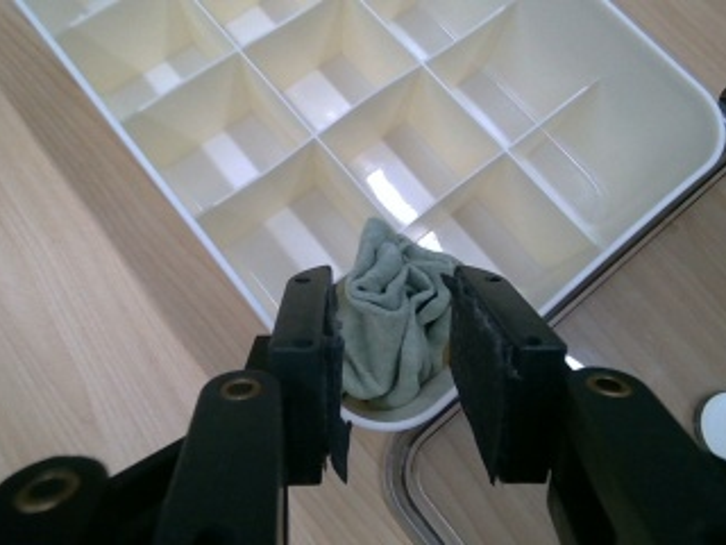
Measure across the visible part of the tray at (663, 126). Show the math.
Actual span ~ 25.1 cm
Opposite edges: (144, 161), (715, 161)
Apparent span = 715 - 144 = 571 px
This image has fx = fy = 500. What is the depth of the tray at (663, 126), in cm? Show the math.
Distance = focal length * actual span / apparent span = 500 * 25.1 / 571 = 22.0 cm
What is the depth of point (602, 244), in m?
0.207
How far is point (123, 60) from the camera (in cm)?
25.9
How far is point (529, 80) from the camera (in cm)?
26.1
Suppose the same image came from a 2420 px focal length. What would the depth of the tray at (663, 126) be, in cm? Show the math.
Distance = focal length * actual span / apparent span = 2420 * 25.1 / 571 = 106.4 cm
